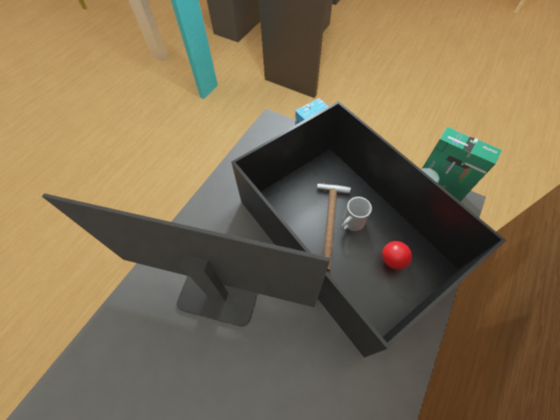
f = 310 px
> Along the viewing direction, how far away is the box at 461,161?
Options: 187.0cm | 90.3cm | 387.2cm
90.3cm
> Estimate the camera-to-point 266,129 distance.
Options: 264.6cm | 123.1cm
123.1cm
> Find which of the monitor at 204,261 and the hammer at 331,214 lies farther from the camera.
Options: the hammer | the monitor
the hammer
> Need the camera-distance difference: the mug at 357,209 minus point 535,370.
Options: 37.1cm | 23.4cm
37.1cm
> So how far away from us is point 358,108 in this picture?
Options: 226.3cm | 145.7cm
226.3cm
